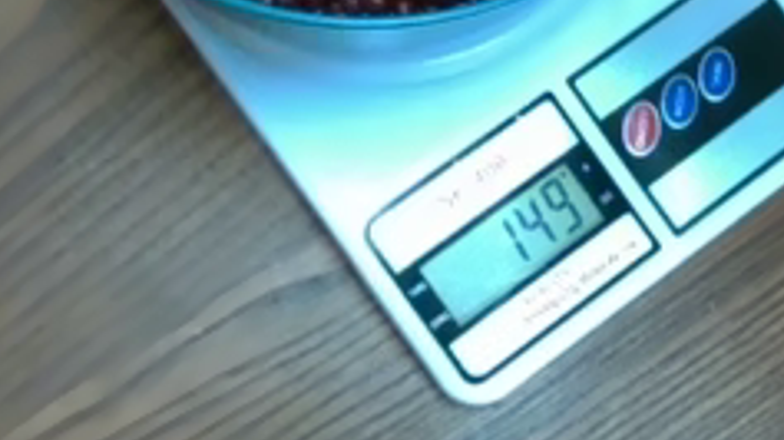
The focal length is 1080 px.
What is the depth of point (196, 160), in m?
0.318
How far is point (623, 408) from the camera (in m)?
0.315
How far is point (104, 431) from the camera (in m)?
0.302
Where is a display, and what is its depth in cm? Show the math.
Position in the image: (511, 246)
Edge pixels: (441, 296), (585, 190)
Apparent size = √((585 − 441)² + (296 − 190)²) = 179 px
Actual size ≈ 5.1 cm
Distance = focal length × actual size ÷ apparent size = 1080 × 5.1 ÷ 179 = 30.8 cm
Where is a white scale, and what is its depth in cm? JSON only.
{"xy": [524, 147], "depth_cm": 30.5}
